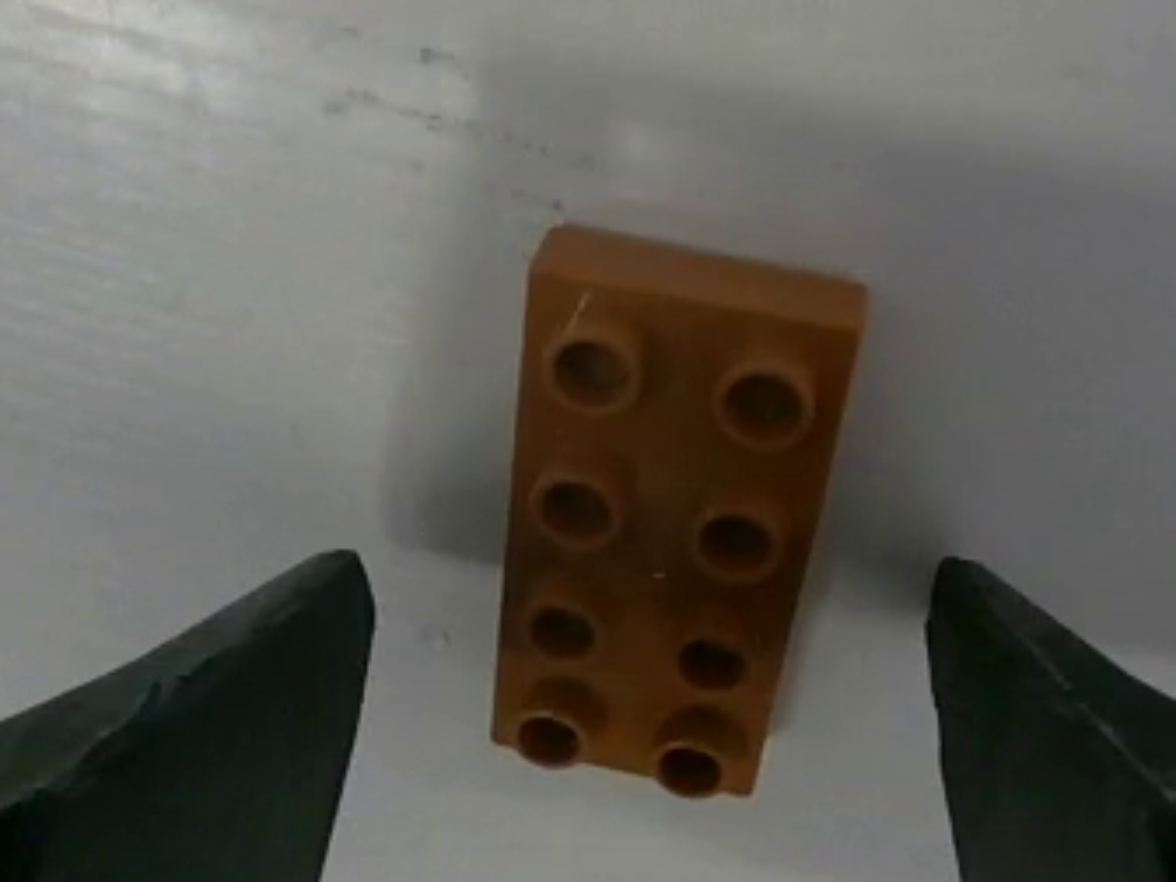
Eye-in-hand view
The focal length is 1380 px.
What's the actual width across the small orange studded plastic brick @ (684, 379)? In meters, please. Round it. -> 0.03 m
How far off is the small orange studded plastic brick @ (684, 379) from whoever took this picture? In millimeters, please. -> 128 mm
